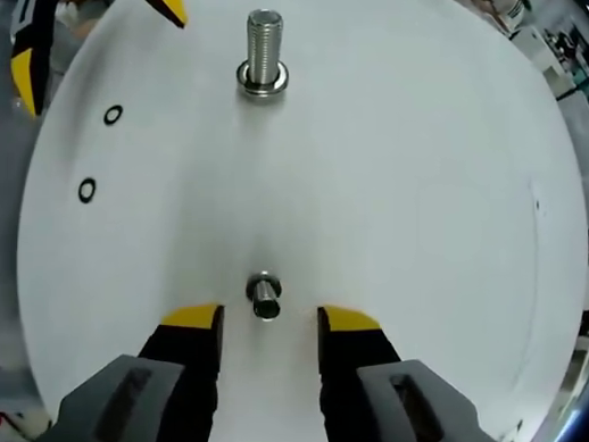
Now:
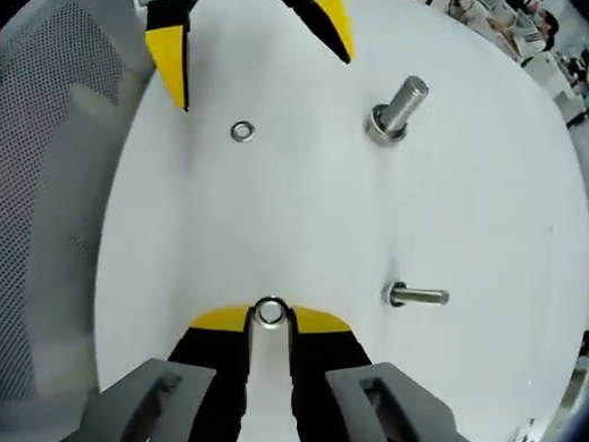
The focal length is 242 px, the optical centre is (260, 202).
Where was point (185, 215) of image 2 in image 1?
[67, 200]
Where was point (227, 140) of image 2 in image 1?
[101, 125]
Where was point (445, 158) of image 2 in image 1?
[359, 112]
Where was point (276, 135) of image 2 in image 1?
[142, 114]
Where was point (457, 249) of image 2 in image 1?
[377, 228]
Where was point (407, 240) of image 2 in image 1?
[287, 216]
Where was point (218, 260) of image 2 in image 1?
[86, 240]
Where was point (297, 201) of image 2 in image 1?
[150, 178]
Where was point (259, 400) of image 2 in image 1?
hidden
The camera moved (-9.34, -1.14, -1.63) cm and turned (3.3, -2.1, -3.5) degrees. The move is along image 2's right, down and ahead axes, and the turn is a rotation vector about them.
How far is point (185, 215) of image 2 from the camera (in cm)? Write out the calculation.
Same point in image 1: (67, 200)
Lens distortion: too large to triangulate
Estimated depth ≈ 16.8 cm
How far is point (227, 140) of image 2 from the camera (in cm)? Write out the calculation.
Same point in image 1: (101, 125)
Lens distortion: too large to triangulate
Estimated depth ≈ 18.4 cm
